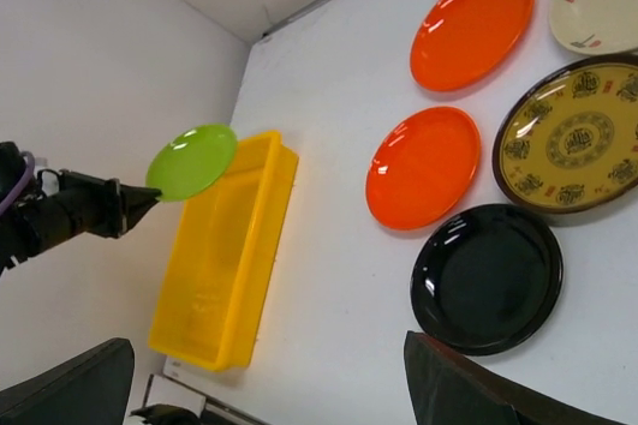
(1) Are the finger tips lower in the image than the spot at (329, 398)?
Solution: no
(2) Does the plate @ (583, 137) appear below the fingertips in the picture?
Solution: no
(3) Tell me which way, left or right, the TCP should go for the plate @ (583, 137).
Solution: right
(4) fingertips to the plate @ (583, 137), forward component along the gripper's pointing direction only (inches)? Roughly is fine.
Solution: 11 in
